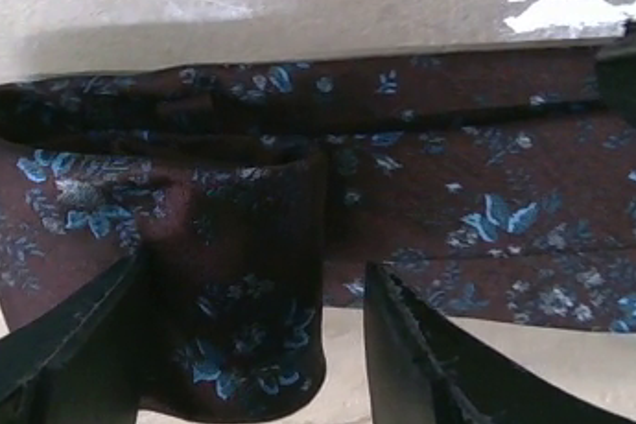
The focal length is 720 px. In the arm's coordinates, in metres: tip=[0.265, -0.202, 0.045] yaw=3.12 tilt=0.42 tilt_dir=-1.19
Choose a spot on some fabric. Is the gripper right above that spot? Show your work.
Fabric: at (480, 174)
Going straight down, the gripper lands at: (254, 275)
Offset right in the picture ≈ 0.046 m
Offset up in the picture ≈ 0.016 m
Picture right, in the arm's axes = (cos(yaw), sin(yaw)) = (cos(3.12), sin(3.12)) = (-1.000, 0.022)
Picture up, in the arm's axes = (-sin(yaw), cos(yaw)) = (-0.022, -1.000)
Move = offset right × picture right + offset up × picture up = 0.046 × (-1.000, 0.022) + 0.016 × (-0.022, -1.000) = (-0.046, -0.015) m
New position = tip + move = (0.265, -0.202) + (-0.046, -0.015) = (0.219, -0.217) m
Length of the move = √((-0.046)² + (-0.015)²) = 0.048 m
Lined up (within 0.02 m)? 0.048 ≥ 0.02, so no
